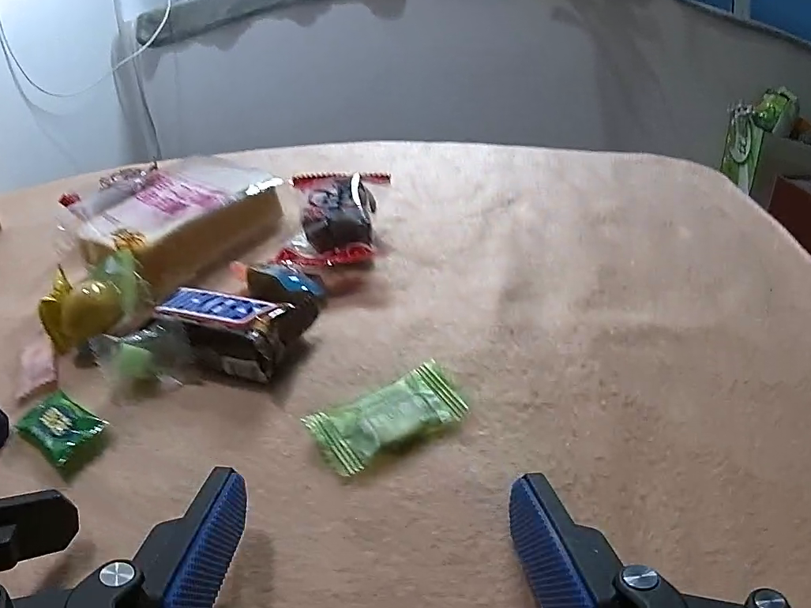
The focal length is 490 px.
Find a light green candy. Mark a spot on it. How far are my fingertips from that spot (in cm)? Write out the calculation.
Where the fingertips would meet: pixel (377, 488), depth: about 12.9 cm
Light green candy: pixel (387, 416), depth: about 14.8 cm
Forward = object depth - fingertip depth = 14.8 - 12.9 = 1.9 cm
Right of the fingertips: about 0.3 cm
Down from the fingertips: about -1.8 cm
Total distance = sqrt(forward^2 + right^2 + down^2) = sqrt(1.9^2 + 0.3^2 + (-1.8)^2) = 2.6 cm
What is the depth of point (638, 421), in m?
0.14
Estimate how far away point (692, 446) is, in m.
0.13
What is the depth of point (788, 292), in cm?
18.8
